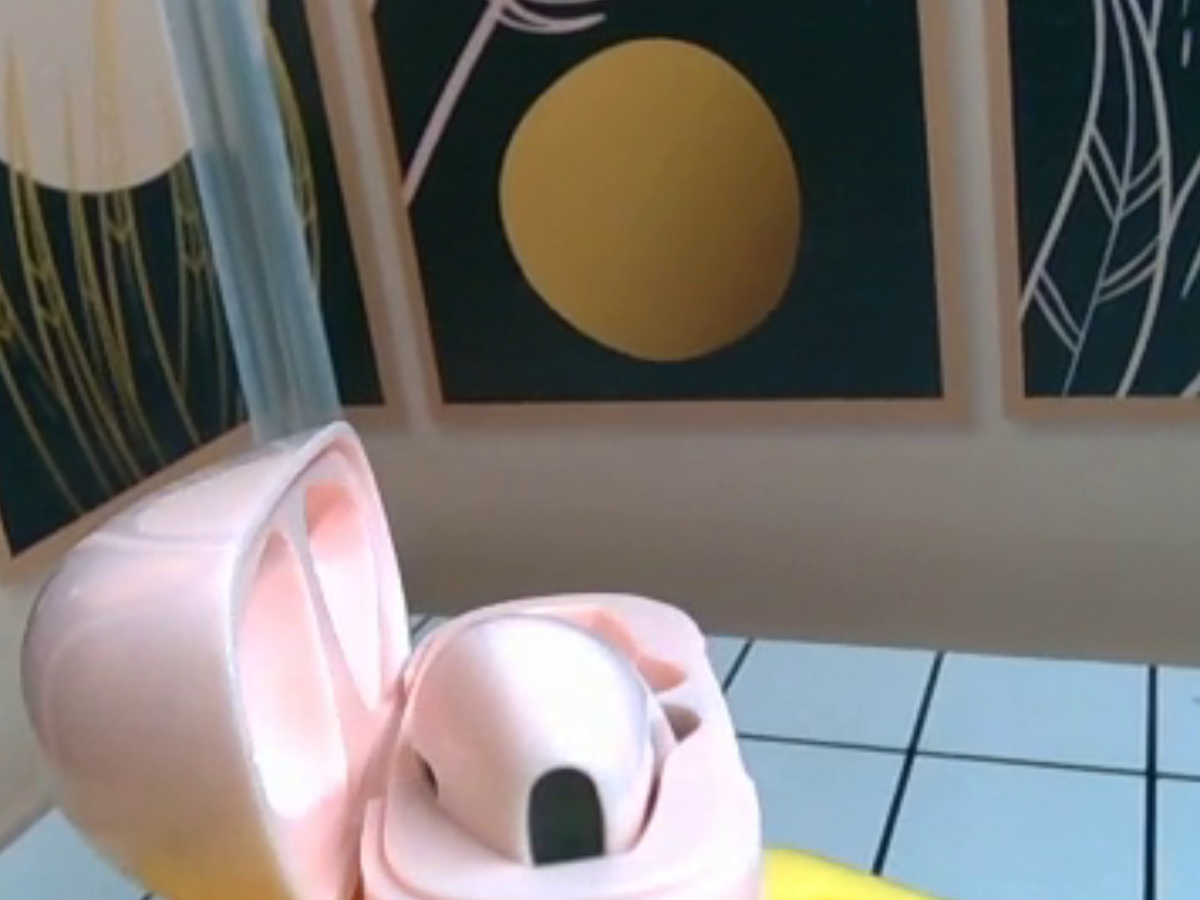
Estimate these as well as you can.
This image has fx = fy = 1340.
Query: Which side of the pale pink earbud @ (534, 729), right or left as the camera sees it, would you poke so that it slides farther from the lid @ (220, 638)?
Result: left
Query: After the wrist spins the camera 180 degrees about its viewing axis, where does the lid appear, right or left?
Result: right
